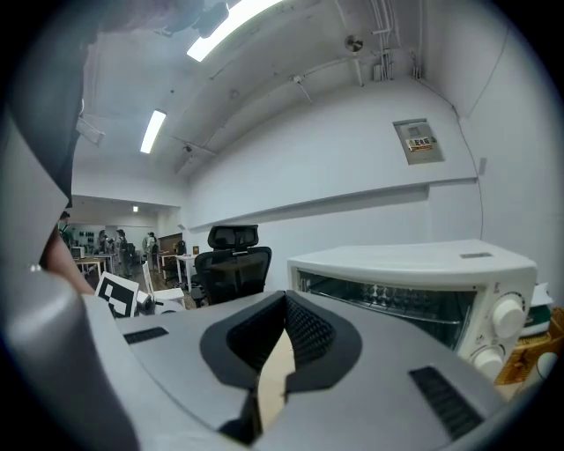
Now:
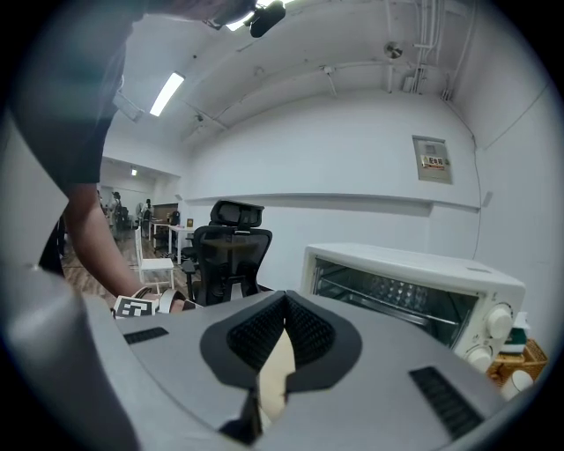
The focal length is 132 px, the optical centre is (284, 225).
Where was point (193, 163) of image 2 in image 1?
[190, 192]
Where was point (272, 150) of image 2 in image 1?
[261, 167]
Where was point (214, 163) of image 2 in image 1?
[210, 189]
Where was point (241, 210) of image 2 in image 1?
[236, 232]
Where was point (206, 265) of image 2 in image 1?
[211, 289]
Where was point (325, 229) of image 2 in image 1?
[326, 234]
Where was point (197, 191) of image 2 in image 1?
[198, 219]
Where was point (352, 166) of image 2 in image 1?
[340, 167]
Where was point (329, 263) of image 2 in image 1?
[312, 275]
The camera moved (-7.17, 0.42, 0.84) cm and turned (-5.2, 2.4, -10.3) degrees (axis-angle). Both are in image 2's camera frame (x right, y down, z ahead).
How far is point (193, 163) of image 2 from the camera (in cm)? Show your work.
In image 1: (190, 192)
Lens distortion: too large to triangulate
Depth ≈ 304.5 cm
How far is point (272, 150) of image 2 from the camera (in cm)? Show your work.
In image 1: (261, 167)
Lens distortion: too large to triangulate
Depth ≈ 181.0 cm
